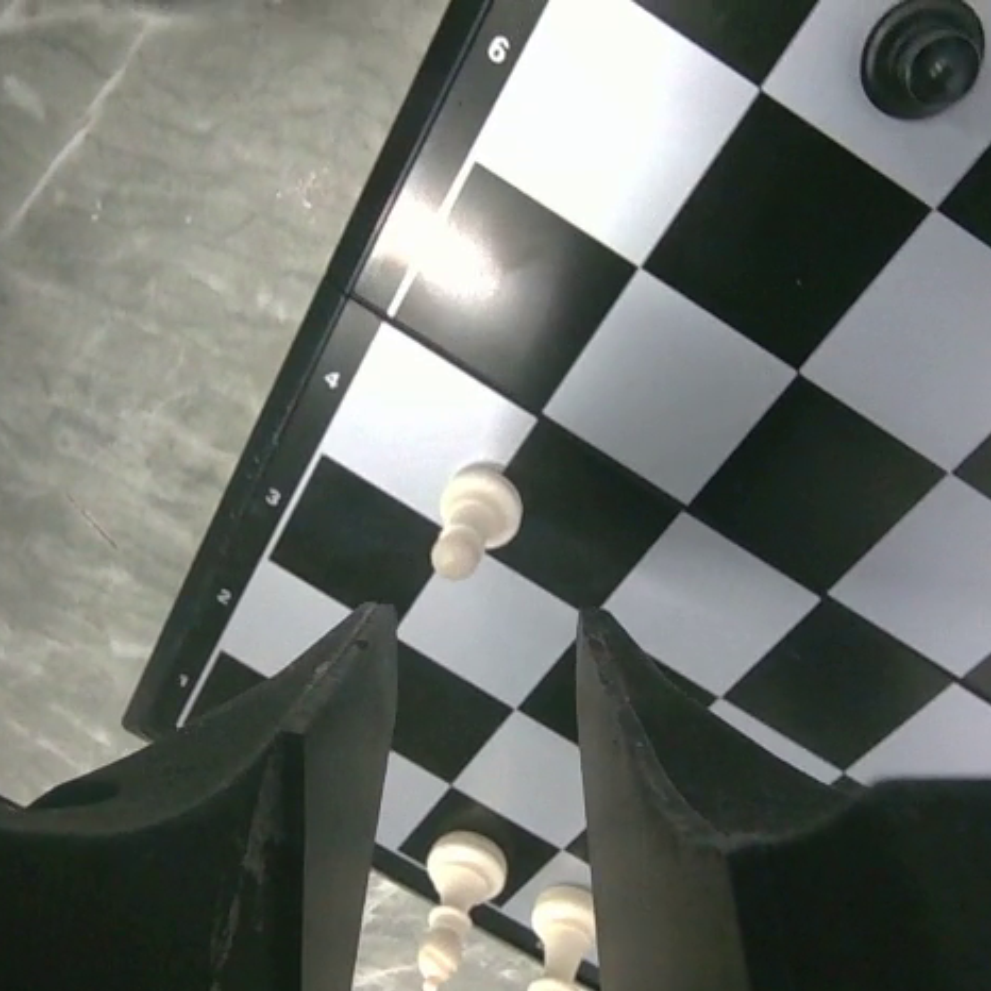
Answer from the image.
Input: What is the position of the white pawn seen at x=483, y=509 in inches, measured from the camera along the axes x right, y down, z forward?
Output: (-0.2, 0.0, 7.0)
